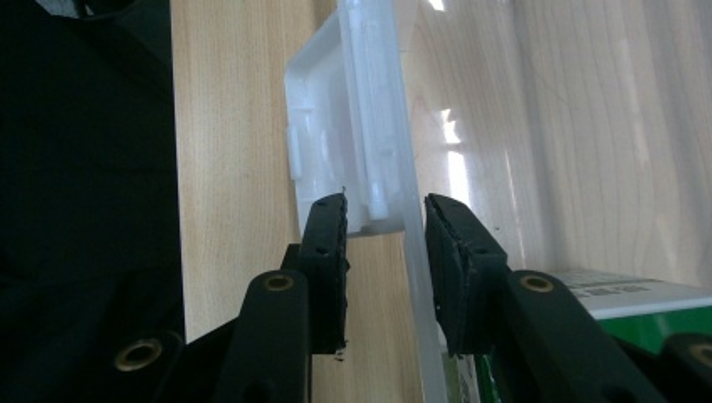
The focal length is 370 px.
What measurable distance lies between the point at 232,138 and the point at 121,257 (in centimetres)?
9.5

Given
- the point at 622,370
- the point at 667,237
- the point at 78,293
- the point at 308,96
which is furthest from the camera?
the point at 78,293

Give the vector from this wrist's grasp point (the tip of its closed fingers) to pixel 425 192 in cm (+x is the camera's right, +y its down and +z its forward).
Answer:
(2.6, -1.1, 7.0)

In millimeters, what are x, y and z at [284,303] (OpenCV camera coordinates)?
(-12, 18, 64)

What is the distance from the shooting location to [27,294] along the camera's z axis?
0.188 metres

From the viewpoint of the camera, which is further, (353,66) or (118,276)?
(118,276)

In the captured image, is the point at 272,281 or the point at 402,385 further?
the point at 402,385

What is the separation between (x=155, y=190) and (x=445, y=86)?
177mm

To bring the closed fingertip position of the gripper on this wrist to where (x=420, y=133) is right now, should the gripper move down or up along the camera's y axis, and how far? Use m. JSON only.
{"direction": "up", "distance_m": 0.041}

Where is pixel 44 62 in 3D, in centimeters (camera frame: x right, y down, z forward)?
(-17.6, -7.9, 20.6)

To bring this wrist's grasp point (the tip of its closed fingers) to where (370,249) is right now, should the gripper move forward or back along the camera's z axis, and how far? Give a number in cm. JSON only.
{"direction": "forward", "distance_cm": 7.0}

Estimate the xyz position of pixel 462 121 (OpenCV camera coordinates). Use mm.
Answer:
(54, -40, 185)

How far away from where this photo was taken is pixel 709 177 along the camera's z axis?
0.580 feet

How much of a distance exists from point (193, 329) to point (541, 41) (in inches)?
9.10

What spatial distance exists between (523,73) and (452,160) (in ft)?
0.193

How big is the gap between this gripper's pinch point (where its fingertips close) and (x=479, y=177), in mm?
89

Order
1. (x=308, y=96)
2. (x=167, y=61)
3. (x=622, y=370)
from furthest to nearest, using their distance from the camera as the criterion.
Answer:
(x=167, y=61)
(x=308, y=96)
(x=622, y=370)

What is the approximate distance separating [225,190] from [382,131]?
4.91 inches

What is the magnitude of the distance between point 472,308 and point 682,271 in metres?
0.167

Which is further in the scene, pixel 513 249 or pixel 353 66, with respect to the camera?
pixel 513 249

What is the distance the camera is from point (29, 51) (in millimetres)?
204

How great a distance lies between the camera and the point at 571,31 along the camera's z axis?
0.615 feet

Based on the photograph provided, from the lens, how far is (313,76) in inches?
5.35

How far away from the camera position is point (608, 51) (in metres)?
0.186

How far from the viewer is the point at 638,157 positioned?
0.179 m

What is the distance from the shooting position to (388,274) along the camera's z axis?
18.1 centimetres

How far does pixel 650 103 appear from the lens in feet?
0.596
